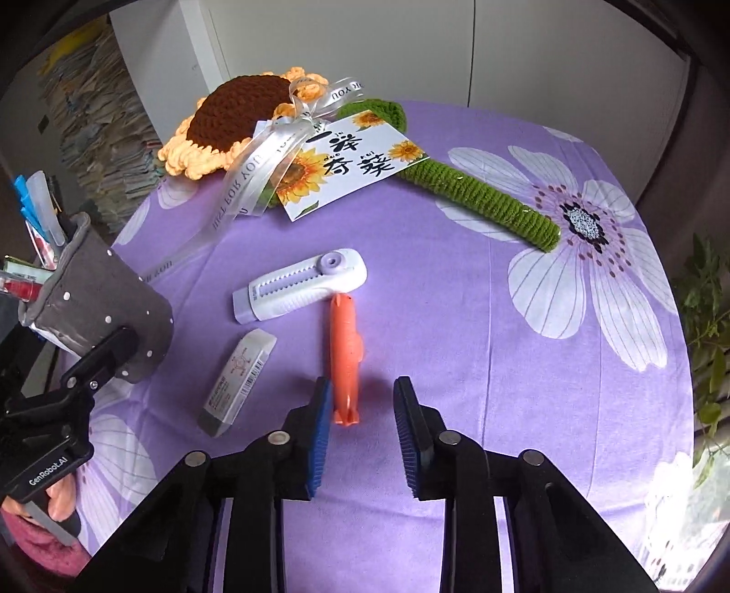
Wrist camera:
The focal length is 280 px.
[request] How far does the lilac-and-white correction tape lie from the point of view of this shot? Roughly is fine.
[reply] about 15cm
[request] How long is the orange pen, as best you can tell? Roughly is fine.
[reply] about 7cm
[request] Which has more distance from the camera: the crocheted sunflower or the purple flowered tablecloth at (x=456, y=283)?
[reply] the crocheted sunflower
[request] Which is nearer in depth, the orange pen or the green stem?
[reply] the orange pen
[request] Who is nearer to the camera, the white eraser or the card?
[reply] the white eraser
